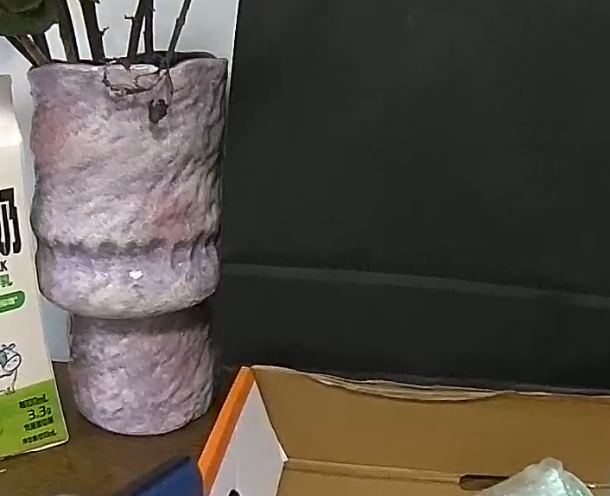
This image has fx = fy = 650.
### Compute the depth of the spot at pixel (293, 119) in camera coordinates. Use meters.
Approximately 0.348 meters.

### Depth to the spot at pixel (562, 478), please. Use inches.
It's about 11.4 inches away.

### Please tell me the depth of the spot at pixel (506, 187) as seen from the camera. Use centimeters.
It's 34.3 centimeters away.

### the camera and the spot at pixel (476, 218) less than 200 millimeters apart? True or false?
False.

